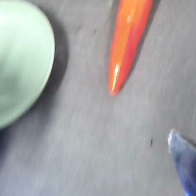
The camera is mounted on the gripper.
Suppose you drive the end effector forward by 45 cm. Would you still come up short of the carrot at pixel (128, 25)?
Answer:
No.
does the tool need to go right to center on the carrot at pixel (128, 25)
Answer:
Yes.
